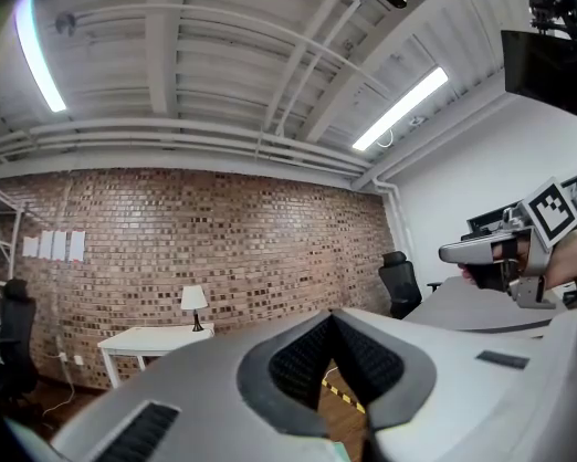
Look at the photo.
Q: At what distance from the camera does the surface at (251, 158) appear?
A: 2.01 m
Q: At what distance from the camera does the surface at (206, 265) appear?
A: 1.55 m
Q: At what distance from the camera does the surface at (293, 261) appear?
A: 1.88 m
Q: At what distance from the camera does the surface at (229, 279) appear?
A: 1.60 m
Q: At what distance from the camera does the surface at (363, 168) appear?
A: 2.29 m
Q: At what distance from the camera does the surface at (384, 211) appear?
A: 2.79 m
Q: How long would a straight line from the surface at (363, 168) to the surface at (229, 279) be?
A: 2.35 m
